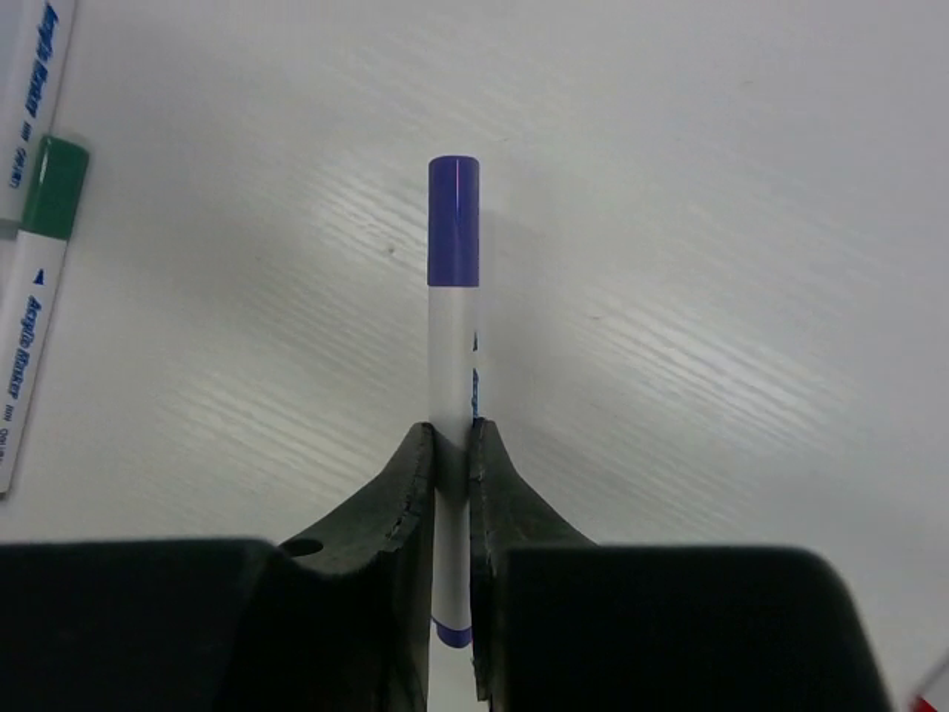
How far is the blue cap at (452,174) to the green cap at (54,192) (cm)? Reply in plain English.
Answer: The blue cap at (452,174) and the green cap at (54,192) sit about 13.0 cm from each other.
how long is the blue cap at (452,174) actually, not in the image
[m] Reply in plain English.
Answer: From one end to the other, the blue cap at (452,174) is roughly 0.032 m.
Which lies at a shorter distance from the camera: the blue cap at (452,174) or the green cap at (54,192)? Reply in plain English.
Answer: Between the green cap at (54,192) and the blue cap at (452,174), the nearer to the camera turns out to be the blue cap.
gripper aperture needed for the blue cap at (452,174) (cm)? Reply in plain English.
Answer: The span of the blue cap at (452,174) from edge to edge is 1.2 cm.
